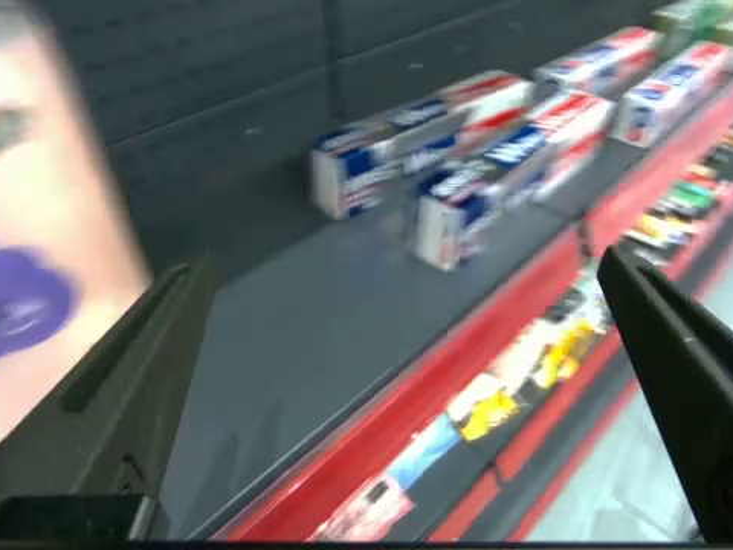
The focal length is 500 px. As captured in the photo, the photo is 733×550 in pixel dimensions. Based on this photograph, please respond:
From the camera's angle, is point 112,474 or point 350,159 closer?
point 112,474

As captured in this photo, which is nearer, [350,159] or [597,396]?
[350,159]

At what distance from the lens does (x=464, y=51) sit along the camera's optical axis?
2.327ft

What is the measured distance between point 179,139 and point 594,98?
1.257 ft

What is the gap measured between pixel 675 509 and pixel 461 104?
3.704 feet

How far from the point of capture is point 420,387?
0.314 metres

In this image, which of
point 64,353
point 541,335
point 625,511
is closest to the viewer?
point 64,353

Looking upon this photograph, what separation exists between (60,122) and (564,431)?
1.134m

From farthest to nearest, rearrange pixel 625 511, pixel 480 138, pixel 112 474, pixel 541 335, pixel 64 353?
pixel 625 511 > pixel 541 335 > pixel 480 138 > pixel 64 353 > pixel 112 474

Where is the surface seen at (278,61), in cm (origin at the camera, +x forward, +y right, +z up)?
(51.9, -9.0, 21.9)

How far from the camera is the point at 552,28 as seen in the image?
77.9 centimetres

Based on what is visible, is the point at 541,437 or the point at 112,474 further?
the point at 541,437

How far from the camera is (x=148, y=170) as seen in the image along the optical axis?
46.9cm

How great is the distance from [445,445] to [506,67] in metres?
0.522

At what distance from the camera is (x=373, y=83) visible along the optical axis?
61.8 centimetres

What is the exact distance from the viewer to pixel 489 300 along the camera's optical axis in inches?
13.82

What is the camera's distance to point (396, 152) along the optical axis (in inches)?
16.27

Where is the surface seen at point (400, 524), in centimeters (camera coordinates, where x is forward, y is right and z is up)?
(62.8, 4.3, -31.4)

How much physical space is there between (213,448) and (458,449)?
49.8 cm

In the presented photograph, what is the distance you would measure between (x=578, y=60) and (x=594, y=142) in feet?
0.466

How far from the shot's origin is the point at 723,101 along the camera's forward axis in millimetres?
560

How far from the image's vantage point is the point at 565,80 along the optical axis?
0.516 metres

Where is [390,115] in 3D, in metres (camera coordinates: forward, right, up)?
(0.430, 0.020, 0.136)
